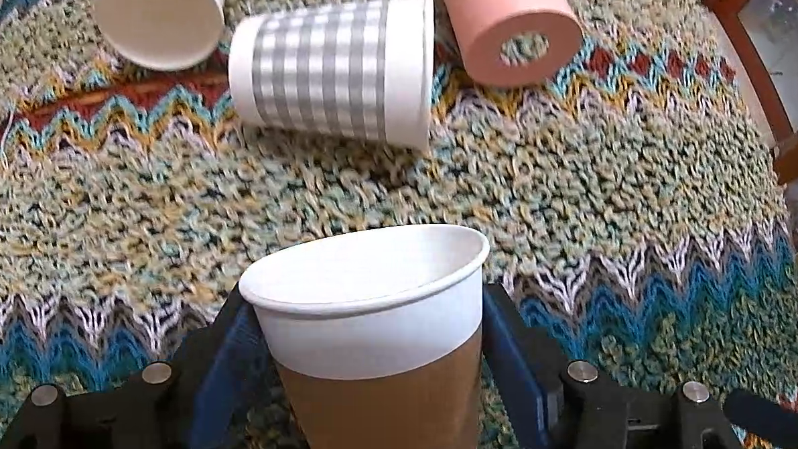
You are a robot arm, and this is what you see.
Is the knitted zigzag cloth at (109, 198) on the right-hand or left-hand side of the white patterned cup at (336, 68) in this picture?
left
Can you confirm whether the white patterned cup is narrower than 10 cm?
Yep
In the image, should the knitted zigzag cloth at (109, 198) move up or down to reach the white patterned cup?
up
